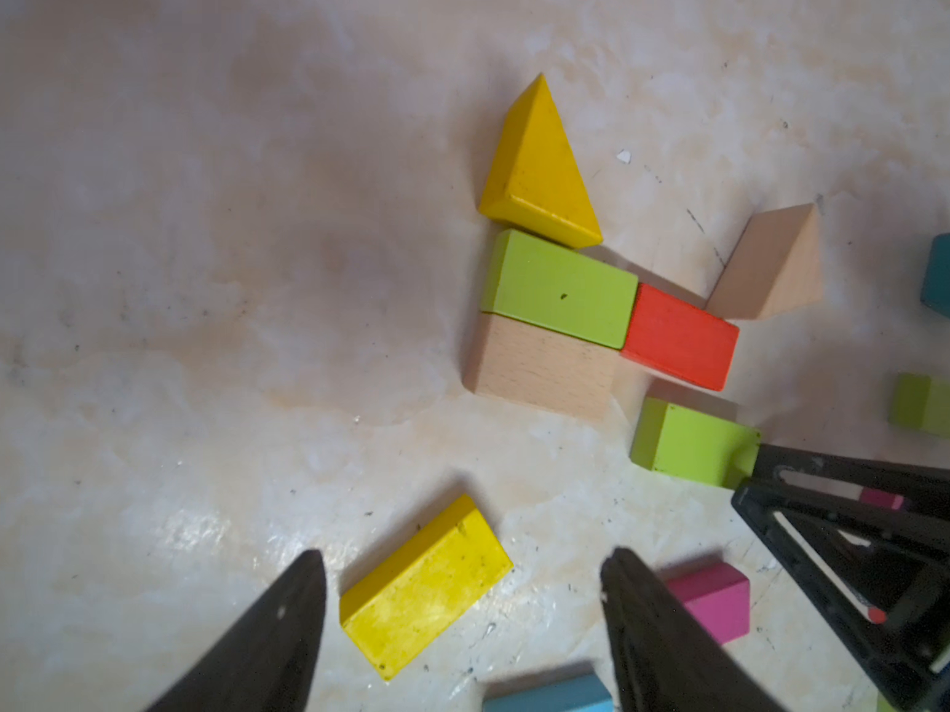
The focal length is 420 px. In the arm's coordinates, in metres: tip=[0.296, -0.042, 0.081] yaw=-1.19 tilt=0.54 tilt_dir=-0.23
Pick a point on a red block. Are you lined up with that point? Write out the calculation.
Red block: pixel (680, 341)
Where the gripper would land: (405, 470)
Error right in the picture ≈ 0.117 m
Error up in the picture ≈ 0.046 m
Picture right, in the arm's axes = (cos(yaw), sin(yaw)) = (cos(-1.19), sin(-1.19)) = (0.372, -0.928)
Picture up, in the arm's axes = (-sin(yaw), cos(yaw)) = (0.928, 0.372)
Move = error right * picture right + error up * picture up = 0.117 * (0.372, -0.928) + 0.046 * (0.928, 0.372) = (0.086, -0.091) m
Target = tip + move = (0.296, -0.042) + (0.086, -0.091) = (0.382, -0.133) m
Distance to move = sqrt(0.086^2 + (-0.091)^2) = 0.125 m
Lined up (within 0.02 m)? 0.125 >= 0.02, so no
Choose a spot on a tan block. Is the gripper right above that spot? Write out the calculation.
Tan block: pixel (545, 369)
Where the gripper would land: (405, 470)
Error right in the picture ≈ 0.052 m
Error up in the picture ≈ 0.036 m
Picture right, in the arm's axes = (cos(yaw), sin(yaw)) = (cos(-1.19), sin(-1.19)) = (0.372, -0.928)
Picture up, in the arm's axes = (-sin(yaw), cos(yaw)) = (0.928, 0.372)
Move = error right * picture right + error up * picture up = 0.052 * (0.372, -0.928) + 0.036 * (0.928, 0.372) = (0.053, -0.035) m
Target = tip + move = (0.296, -0.042) + (0.053, -0.035) = (0.349, -0.077) m
Distance to move = sqrt(0.053^2 + (-0.035)^2) = 0.064 m
Lined up (within 0.02 m)? 0.064 >= 0.02, so no
